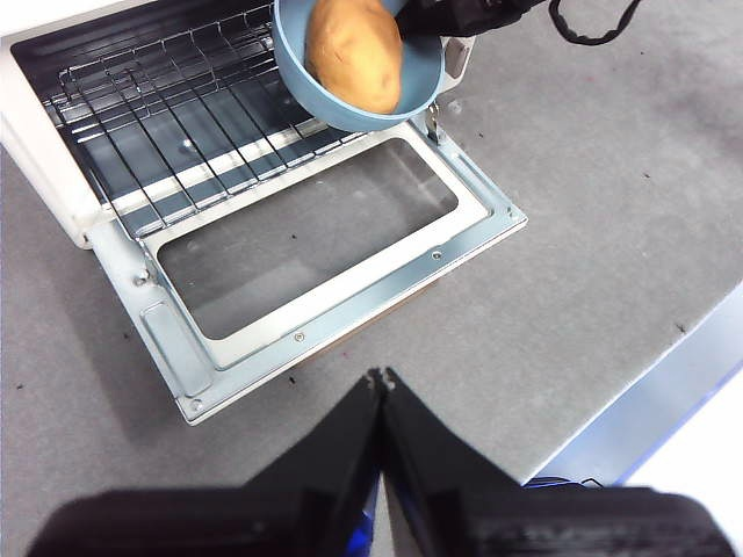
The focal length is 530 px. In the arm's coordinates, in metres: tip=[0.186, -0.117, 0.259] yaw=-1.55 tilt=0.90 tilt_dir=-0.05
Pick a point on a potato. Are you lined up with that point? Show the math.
Potato: at (354, 52)
Where the gripper would land if lowered straight down: (349, 526)
Error right in the image ≈ -0.009 m
Error up in the image ≈ 0.264 m
Image right, in the arm's axes = (cos(yaw), sin(yaw)) = (cos(-1.55), sin(-1.55)) = (0.021, -1.000)
Image up, in the arm's axes = (-sin(yaw), cos(yaw)) = (1.000, 0.021)
Move = error right * image right + error up * image up = -0.009 * (0.021, -1.000) + 0.264 * (1.000, 0.021) = (0.264, 0.015) m
New position = tip + move = (0.186, -0.117) + (0.264, 0.015) = (0.450, -0.102) m
Length of the move = sqrt(0.264^2 + 0.015^2) = 0.264 m
Lined up (within 0.02 m)? 0.264 >= 0.02, so no
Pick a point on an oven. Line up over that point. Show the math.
Oven: at (47, 152)
Where the gripper would land if lowered straight down: (349, 526)
Error right in the image ≈ -0.181 m
Error up in the image ≈ 0.181 m
Image right, in the arm's axes = (cos(yaw), sin(yaw)) = (cos(-1.55), sin(-1.55)) = (0.021, -1.000)
Image up, in the arm's axes = (-sin(yaw), cos(yaw)) = (1.000, 0.021)
Move = error right * image right + error up * image up = -0.181 * (0.021, -1.000) + 0.181 * (1.000, 0.021) = (0.177, 0.185) m
New position = tip + move = (0.186, -0.117) + (0.177, 0.185) = (0.363, 0.068) m
Length of the move = sqrt(0.177^2 + 0.185^2) = 0.256 m
Lined up to begin with (within 0.02 m)? 0.256 >= 0.02, so no
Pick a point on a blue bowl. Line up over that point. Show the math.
Blue bowl: at (350, 110)
Where the gripper would land if lowered straight down: (349, 526)
Error right in the image ≈ -0.010 m
Error up in the image ≈ 0.232 m
Image right, in the arm's axes = (cos(yaw), sin(yaw)) = (cos(-1.55), sin(-1.55)) = (0.021, -1.000)
Image up, in the arm's axes = (-sin(yaw), cos(yaw)) = (1.000, 0.021)
Move = error right * image right + error up * image up = -0.010 * (0.021, -1.000) + 0.232 * (1.000, 0.021) = (0.232, 0.015) m
New position = tip + move = (0.186, -0.117) + (0.232, 0.015) = (0.418, -0.102) m
Length of the move = sqrt(0.232^2 + 0.015^2) = 0.232 m
Lined up to begin with (within 0.02 m)? 0.232 >= 0.02, so no
